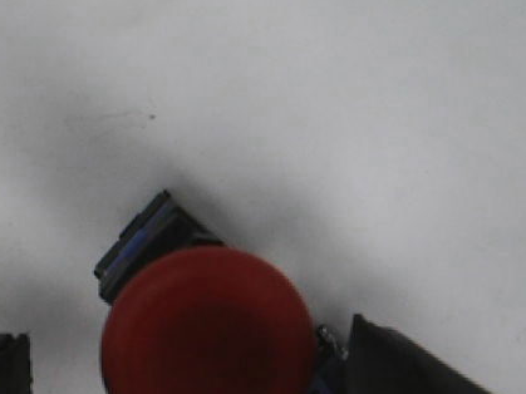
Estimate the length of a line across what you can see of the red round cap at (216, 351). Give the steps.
Real span ≈ 3.8 cm
Endpoints: (102, 351), (314, 351)
Span in pixels = 314 - 102 = 212 px
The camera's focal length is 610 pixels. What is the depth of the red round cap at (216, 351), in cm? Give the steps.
Distance from the camera = focal length * real span / span in pixels = 610 * 3.8 / 212 = 10.9 cm
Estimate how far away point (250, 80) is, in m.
0.175
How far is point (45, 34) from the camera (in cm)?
16.8
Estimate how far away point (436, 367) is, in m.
0.096
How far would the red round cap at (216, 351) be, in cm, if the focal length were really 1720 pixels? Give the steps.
Distance from the camera = focal length * real span / span in pixels = 1720 * 3.8 / 212 = 30.8 cm
